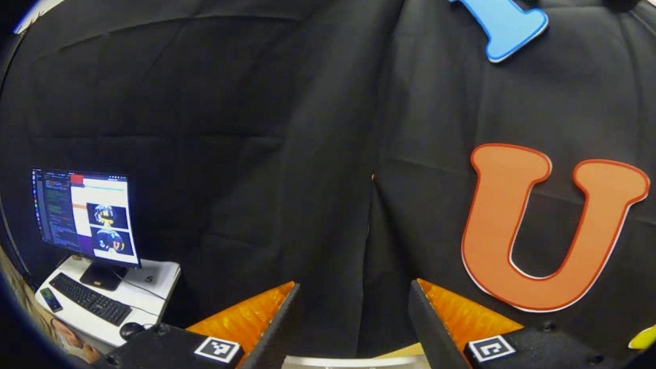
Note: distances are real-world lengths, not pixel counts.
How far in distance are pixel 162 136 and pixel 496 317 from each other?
0.74 m

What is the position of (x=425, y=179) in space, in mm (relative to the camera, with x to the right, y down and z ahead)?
(192, -10, 478)

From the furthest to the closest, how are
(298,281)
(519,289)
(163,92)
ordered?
(298,281) → (163,92) → (519,289)

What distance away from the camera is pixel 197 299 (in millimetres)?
773

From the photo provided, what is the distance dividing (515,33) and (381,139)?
0.41 m

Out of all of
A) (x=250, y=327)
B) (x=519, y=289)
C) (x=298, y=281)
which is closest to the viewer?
(x=250, y=327)

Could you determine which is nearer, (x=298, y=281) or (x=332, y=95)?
(x=332, y=95)

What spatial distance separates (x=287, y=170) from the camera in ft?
2.05

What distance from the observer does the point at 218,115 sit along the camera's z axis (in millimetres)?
582

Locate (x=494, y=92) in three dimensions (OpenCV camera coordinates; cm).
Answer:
(28.0, -18.1, 34.0)

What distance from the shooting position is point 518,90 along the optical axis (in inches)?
11.68

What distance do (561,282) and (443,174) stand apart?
309 millimetres

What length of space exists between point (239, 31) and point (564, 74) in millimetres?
699

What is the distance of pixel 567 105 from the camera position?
0.725ft

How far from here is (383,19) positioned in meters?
0.52

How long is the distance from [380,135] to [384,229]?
0.26 metres

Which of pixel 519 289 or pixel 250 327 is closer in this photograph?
pixel 250 327

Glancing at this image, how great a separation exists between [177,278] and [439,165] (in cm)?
90.1

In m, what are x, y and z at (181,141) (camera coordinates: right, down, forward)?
(-0.390, -0.123, 0.587)

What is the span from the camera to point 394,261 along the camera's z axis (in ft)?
1.87

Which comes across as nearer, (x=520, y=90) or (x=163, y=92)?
(x=520, y=90)

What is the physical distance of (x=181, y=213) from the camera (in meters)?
0.67

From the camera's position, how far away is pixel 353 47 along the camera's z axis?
1.789 feet
